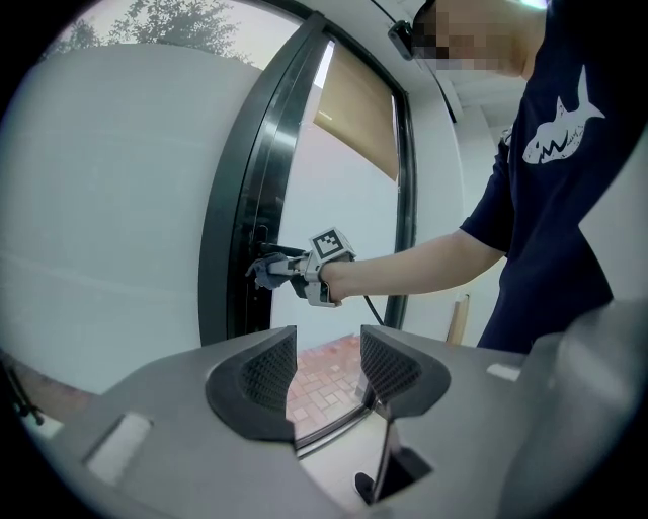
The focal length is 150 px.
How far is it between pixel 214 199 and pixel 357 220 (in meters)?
0.52

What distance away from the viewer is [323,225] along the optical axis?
20.67 inches

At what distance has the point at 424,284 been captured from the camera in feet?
0.78

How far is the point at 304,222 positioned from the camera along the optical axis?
475 mm

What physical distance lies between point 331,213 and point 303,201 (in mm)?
121

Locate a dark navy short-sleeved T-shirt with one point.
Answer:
(556, 233)

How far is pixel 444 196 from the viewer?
76.5cm

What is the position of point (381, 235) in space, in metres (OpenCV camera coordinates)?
(0.286, -0.113, 0.761)

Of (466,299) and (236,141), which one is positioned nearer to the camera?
(236,141)

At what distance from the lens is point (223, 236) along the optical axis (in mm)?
287

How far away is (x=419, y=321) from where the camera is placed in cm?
84.1

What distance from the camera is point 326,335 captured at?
1.898 ft

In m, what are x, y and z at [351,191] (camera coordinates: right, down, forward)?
(0.107, -0.275, 0.597)

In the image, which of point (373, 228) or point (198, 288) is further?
point (373, 228)

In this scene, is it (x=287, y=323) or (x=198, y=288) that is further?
(x=287, y=323)

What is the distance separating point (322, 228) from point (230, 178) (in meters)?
0.32

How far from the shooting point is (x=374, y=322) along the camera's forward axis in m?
0.80

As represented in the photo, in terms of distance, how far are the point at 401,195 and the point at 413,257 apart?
0.81 m
